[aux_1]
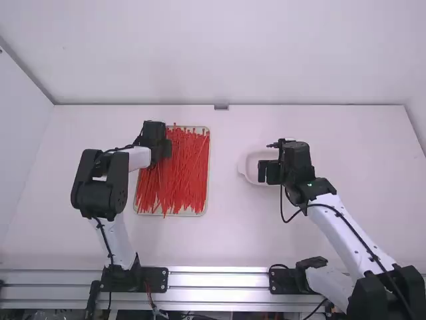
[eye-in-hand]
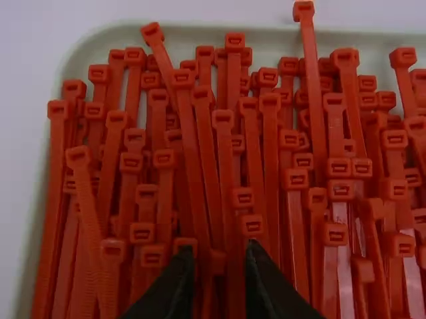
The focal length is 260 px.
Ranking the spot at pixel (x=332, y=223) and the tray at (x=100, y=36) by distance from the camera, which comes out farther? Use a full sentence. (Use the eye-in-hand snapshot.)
Given the spot at pixel (x=332, y=223) and the tray at (x=100, y=36), the farther one from the lens is the tray at (x=100, y=36).
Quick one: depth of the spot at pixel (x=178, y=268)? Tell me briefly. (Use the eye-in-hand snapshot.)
The depth of the spot at pixel (x=178, y=268) is 82 millimetres.
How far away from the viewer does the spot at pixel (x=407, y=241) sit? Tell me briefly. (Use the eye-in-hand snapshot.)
The spot at pixel (x=407, y=241) sits 93 millimetres from the camera.
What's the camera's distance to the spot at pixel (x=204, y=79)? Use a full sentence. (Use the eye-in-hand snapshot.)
Looking through the camera, the spot at pixel (x=204, y=79) is about 124 millimetres away.
